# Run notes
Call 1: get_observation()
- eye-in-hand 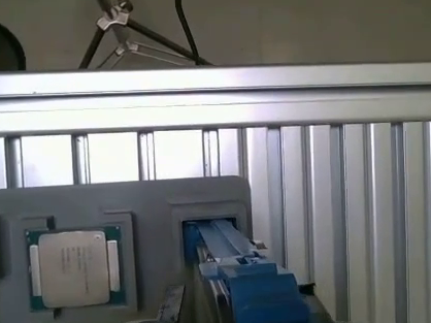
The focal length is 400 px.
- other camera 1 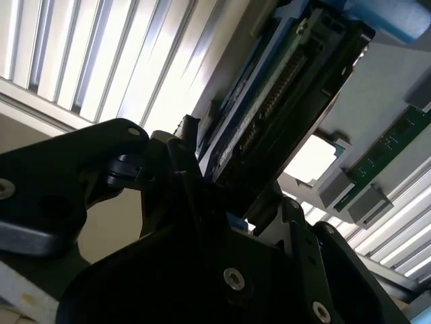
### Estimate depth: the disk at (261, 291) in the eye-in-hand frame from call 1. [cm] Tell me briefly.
Roughly 11.3cm.

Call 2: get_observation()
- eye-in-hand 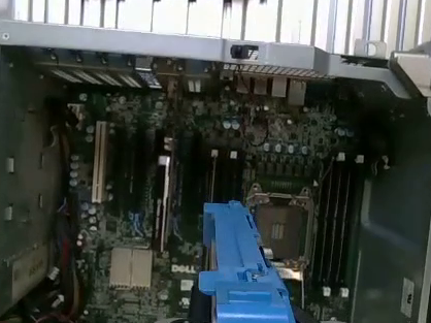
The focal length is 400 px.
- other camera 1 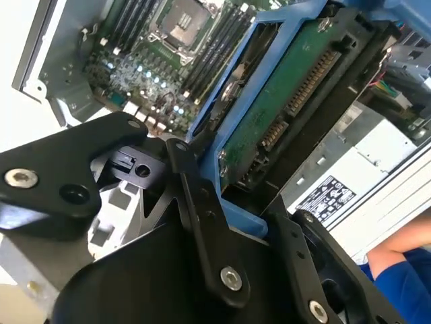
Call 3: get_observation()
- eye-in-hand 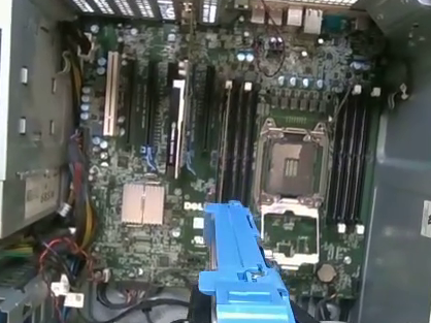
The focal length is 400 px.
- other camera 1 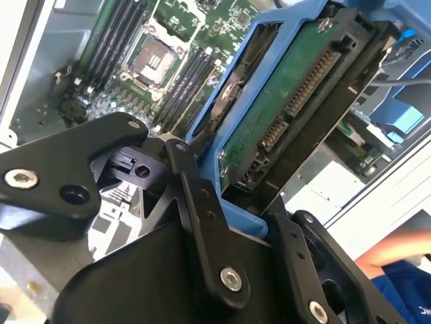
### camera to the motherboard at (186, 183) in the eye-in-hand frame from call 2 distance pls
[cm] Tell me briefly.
43.8cm or so.

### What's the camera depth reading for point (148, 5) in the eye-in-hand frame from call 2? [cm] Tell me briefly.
Roughly 45.0cm from the viewpoint.

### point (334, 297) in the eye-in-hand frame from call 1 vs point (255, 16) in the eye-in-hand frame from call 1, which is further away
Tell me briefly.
The more distant is point (255, 16) in the eye-in-hand frame from call 1.

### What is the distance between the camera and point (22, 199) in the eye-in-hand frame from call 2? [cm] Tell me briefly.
Looks like 33.6cm.

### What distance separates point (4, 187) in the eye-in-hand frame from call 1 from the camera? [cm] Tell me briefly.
Somewhere near 23.7cm.

